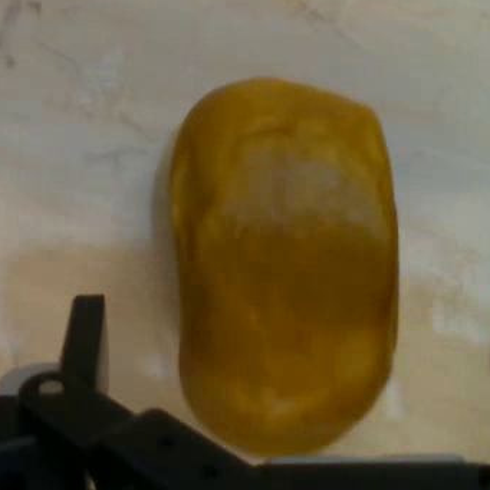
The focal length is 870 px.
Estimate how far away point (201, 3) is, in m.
0.272
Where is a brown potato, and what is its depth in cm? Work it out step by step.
Pixel: (285, 257)
Edges: (179, 273), (398, 258)
Apparent size = sqrt((398 - 179)**2 + (273 - 258)**2) = 220 px
True size ~ 5.3 cm
Depth = focal length * true size / apparent size = 870 * 5.3 / 220 = 21.0 cm
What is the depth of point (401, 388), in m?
0.249
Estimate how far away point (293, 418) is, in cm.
20.4
